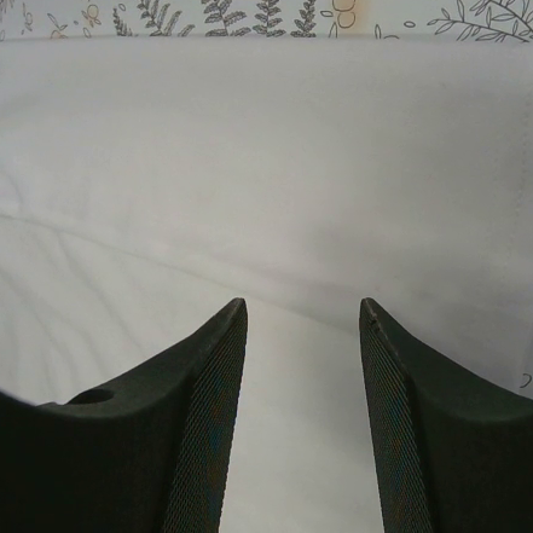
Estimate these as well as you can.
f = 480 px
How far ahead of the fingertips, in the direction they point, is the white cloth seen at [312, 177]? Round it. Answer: approximately 0.06m
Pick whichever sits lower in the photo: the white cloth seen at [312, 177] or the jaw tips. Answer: the jaw tips
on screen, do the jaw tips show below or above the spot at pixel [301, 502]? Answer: above
